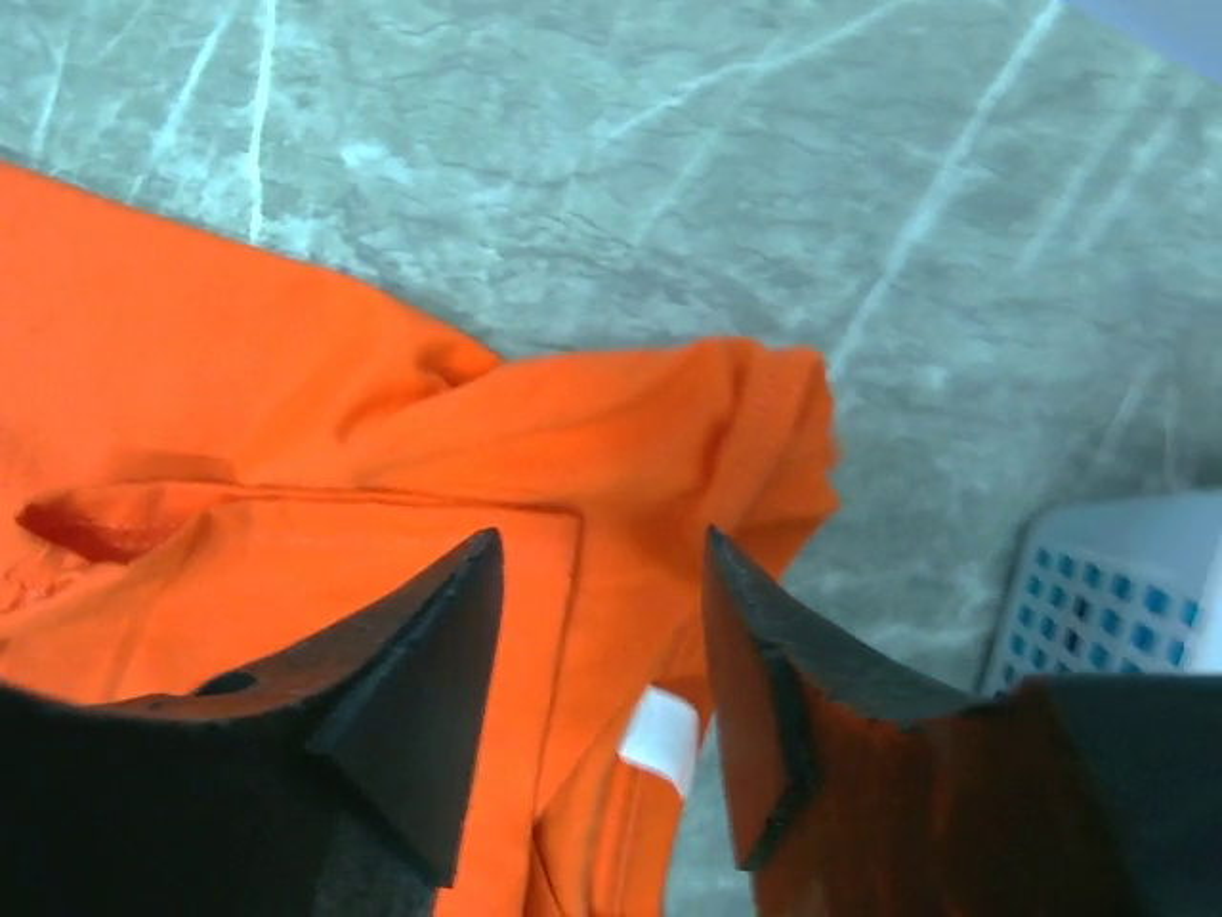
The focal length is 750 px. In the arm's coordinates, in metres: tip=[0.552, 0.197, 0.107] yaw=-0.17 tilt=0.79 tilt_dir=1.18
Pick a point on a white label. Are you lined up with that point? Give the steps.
White label: at (659, 744)
Going straight down, the gripper lands at: (558, 494)
Offset right in the picture ≈ 0.033 m
Offset up in the picture ≈ -0.085 m
Picture right, in the arm's axes = (cos(yaw), sin(yaw)) = (cos(-0.17), sin(-0.17)) = (0.986, -0.169)
Picture up, in the arm's axes = (-sin(yaw), cos(yaw)) = (0.169, 0.986)
Move = offset right * picture right + offset up * picture up = 0.033 * (0.986, -0.169) + (-0.085) * (0.169, 0.986) = (0.018, -0.089) m
Target = tip + move = (0.552, 0.197) + (0.018, -0.089) = (0.570, 0.108) m
Length of the move = sqrt(0.018^2 + (-0.089)^2) = 0.091 m
Lined up (within 0.02 m)? 0.091 >= 0.02, so no
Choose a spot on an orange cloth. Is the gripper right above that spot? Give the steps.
Orange cloth: at (249, 440)
Going straight down, the gripper lands at: (558, 494)
Offset right in the picture ≈ -0.084 m
Offset up in the picture ≈ 0.017 m
Picture right, in the arm's axes = (cos(yaw), sin(yaw)) = (cos(-0.17), sin(-0.17)) = (0.986, -0.169)
Picture up, in the arm's axes = (-sin(yaw), cos(yaw)) = (0.169, 0.986)
Move = offset right * picture right + offset up * picture up = -0.084 * (0.986, -0.169) + 0.017 * (0.169, 0.986) = (-0.080, 0.031) m
Target = tip + move = (0.552, 0.197) + (-0.080, 0.031) = (0.472, 0.228) m
Length of the move = sqrt((-0.080)^2 + 0.031^2) = 0.086 m
Lined up (within 0.02 m)? 0.086 >= 0.02, so no
